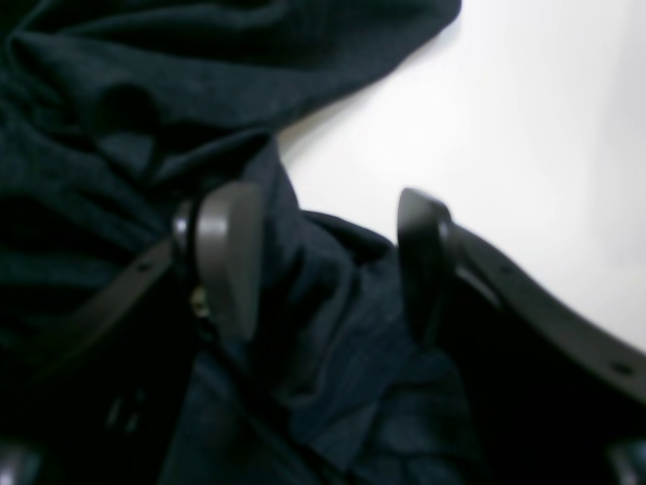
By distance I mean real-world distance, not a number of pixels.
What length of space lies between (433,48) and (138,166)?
0.135 meters

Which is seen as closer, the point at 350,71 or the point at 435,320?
the point at 435,320

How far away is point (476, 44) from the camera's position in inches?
6.80

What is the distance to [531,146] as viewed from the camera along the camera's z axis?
0.180m

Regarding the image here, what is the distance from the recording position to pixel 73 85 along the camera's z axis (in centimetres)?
10.3

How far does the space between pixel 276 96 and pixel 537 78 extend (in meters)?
0.137

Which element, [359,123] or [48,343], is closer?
[48,343]

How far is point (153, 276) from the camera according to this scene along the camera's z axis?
77 mm

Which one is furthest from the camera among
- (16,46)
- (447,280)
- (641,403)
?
(16,46)

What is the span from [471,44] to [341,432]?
0.578ft

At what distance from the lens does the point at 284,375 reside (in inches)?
4.77

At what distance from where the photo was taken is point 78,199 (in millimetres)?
108

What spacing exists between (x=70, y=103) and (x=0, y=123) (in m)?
0.022

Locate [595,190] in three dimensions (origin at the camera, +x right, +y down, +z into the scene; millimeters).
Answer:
(143, -27, 191)

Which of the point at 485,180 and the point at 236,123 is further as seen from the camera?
the point at 485,180

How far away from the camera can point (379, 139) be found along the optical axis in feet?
0.517

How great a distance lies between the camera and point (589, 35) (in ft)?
0.634

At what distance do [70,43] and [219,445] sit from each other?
130 millimetres

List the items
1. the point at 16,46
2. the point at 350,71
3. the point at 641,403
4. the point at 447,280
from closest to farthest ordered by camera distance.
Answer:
the point at 641,403, the point at 447,280, the point at 16,46, the point at 350,71

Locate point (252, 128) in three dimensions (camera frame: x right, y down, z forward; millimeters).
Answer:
(-23, -37, 122)

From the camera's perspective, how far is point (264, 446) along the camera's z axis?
0.392ft

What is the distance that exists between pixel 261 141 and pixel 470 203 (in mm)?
102

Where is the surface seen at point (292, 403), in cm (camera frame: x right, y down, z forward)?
(-1.0, 5.3, 12.0)
